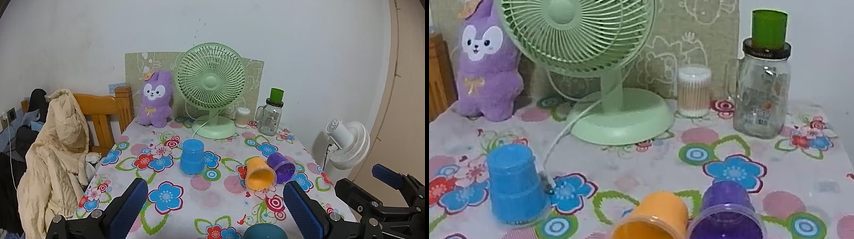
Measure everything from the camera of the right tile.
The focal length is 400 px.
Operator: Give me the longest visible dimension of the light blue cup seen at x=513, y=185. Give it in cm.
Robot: 9.3 cm
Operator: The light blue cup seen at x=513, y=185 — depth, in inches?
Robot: 16.6 in
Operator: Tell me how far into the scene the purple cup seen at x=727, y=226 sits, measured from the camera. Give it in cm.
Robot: 42.8 cm
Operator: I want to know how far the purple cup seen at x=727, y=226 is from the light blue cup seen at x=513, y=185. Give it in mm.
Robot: 238 mm
